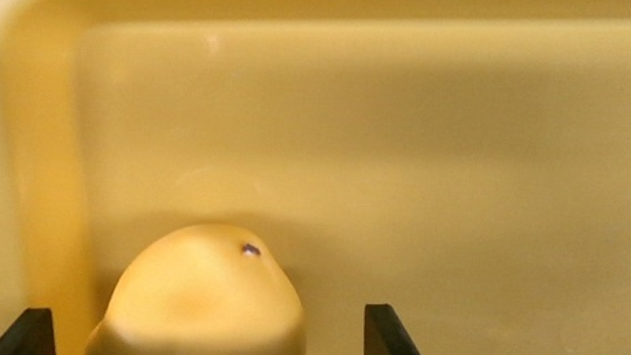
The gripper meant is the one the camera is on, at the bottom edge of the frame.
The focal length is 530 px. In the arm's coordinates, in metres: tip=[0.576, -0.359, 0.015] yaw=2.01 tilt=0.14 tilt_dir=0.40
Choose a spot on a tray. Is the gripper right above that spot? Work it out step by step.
Tray: at (434, 110)
Spot straight below the gripper: (210, 341)
Offset right in the picture ≈ 0.069 m
Offset up in the picture ≈ 0.068 m
Picture right, in the arm's axes = (cos(yaw), sin(yaw)) = (cos(2.01), sin(2.01)) = (-0.425, 0.905)
Picture up, in the arm's axes = (-sin(yaw), cos(yaw)) = (-0.905, -0.425)
Move = offset right × picture right + offset up × picture up = 0.069 × (-0.425, 0.905) + 0.068 × (-0.905, -0.425) = (-0.091, 0.034) m
Goal = tip + move = (0.576, -0.359) + (-0.091, 0.034) = (0.485, -0.325) m
Distance to move = √((-0.091)² + 0.034²) = 0.097 m
Lined up (within 0.02 m)? 0.097 ≥ 0.02, so no
